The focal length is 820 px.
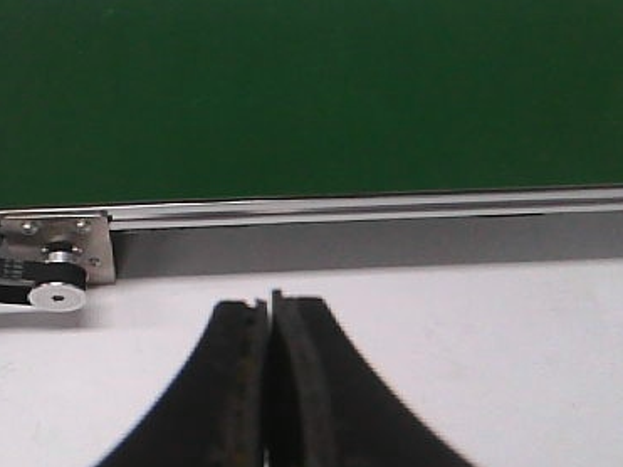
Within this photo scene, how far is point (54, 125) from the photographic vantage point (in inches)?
15.94

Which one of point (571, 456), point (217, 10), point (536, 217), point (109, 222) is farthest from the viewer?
point (536, 217)

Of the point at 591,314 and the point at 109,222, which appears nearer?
the point at 109,222

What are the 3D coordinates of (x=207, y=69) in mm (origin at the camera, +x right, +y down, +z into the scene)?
(-56, -87, 433)

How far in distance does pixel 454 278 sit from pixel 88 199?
204 millimetres

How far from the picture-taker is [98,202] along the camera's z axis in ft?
1.256

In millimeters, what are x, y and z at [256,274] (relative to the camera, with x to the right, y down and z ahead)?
(-30, 22, 451)

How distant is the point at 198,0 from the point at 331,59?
0.279ft

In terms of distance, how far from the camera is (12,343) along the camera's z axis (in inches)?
16.38

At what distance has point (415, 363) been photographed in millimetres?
434

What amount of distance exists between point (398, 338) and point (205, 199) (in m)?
0.129

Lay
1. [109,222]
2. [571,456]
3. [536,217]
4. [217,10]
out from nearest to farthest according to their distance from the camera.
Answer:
[109,222], [571,456], [217,10], [536,217]

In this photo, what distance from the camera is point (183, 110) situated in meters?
0.417

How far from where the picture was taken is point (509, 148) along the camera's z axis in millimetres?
422

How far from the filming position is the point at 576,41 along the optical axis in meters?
0.465

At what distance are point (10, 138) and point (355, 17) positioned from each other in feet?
0.655

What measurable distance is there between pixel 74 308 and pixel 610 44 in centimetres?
32.3

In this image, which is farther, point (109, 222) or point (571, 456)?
point (571, 456)

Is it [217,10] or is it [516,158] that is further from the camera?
[217,10]

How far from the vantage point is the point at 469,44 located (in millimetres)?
458

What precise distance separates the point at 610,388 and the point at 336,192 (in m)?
0.173

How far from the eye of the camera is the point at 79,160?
0.395 m

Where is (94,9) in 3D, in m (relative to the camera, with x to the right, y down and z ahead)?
(-0.121, -0.125, 0.448)
